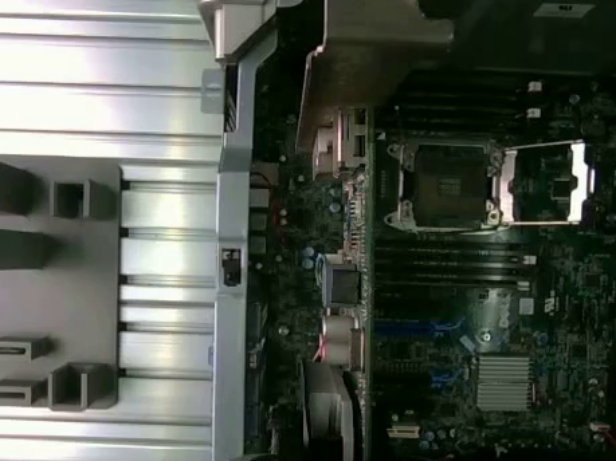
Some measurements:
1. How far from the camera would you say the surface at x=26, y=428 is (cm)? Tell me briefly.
The distance between the lens and the surface at x=26, y=428 is 43.6 cm.
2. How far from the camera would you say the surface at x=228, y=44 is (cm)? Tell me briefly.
The distance between the lens and the surface at x=228, y=44 is 28.7 cm.
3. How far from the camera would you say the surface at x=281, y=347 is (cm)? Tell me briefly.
The distance between the lens and the surface at x=281, y=347 is 42.5 cm.
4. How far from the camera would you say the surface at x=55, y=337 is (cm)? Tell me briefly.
The distance between the lens and the surface at x=55, y=337 is 43.4 cm.
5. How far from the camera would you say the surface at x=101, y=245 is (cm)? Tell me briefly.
The distance between the lens and the surface at x=101, y=245 is 44.0 cm.
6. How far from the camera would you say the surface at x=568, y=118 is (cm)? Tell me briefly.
The distance between the lens and the surface at x=568, y=118 is 44.1 cm.
